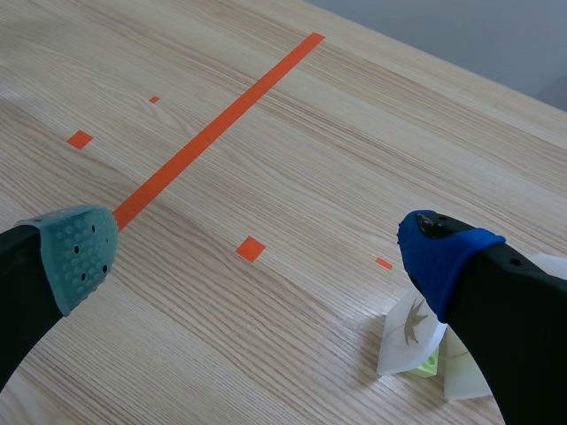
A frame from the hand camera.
Tell me the distance from the viewpoint to the surface at 264,347. Use m. 0.27 meters.
For the surface at 530,27 and the surface at 234,199, which is farther from the camera? The surface at 530,27.
The surface at 413,186 or the surface at 241,38, which one's closer? The surface at 413,186.
What's the range from the camera to the surface at 391,93 in m? 0.44 meters.
Say the depth of the surface at 397,133. Use m. 0.41 meters.
